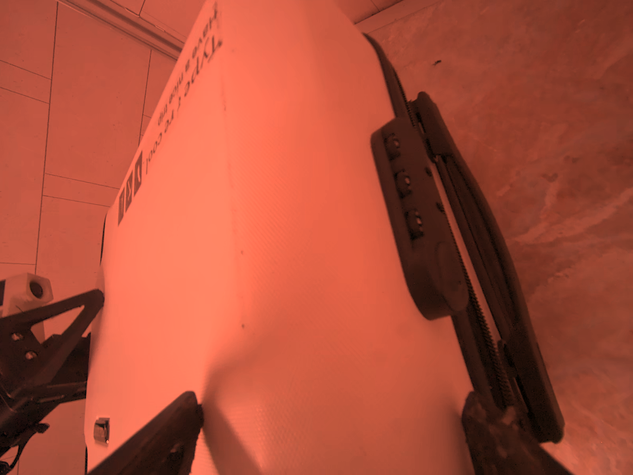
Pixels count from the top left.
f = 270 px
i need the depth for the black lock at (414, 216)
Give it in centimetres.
9.9
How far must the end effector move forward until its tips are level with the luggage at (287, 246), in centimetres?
2.3
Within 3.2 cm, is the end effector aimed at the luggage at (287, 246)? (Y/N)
N.
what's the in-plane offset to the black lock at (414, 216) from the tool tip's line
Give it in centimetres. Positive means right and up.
(3.5, 5.5)
